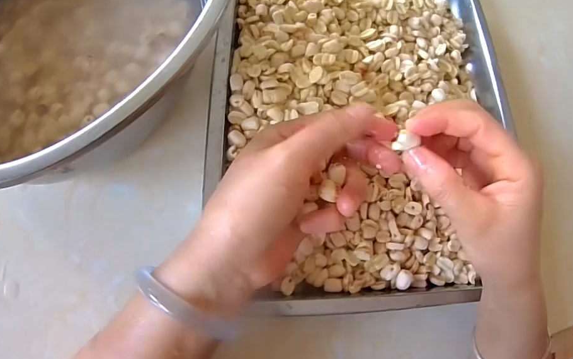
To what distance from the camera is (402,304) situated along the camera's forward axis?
0.277 m

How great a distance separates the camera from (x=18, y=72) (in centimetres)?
26.3

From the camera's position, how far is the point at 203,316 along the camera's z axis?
0.203 meters

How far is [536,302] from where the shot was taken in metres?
0.216

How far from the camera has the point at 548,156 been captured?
1.241ft

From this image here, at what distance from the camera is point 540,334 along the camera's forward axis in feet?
0.753

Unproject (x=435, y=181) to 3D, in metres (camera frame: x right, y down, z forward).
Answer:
(0.081, 0.001, 0.201)

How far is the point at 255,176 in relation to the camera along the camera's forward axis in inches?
7.71

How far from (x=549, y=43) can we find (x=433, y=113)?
0.418 m

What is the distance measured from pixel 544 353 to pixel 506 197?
0.165 m

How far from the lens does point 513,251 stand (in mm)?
199

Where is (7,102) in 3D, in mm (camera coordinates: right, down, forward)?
(-228, -63, 251)

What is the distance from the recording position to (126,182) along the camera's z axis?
0.301 m

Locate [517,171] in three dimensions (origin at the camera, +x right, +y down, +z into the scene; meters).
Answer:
(0.128, -0.005, 0.188)
